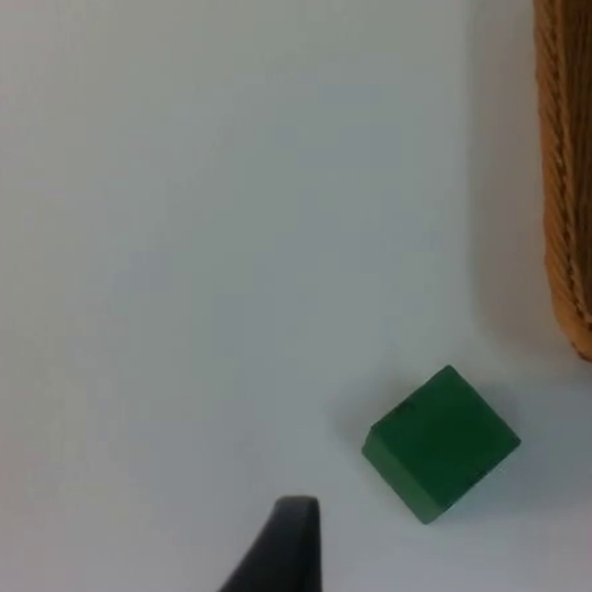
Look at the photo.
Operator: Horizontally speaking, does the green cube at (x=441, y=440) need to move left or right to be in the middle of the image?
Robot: Left.
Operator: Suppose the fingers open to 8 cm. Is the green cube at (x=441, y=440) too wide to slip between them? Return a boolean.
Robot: False
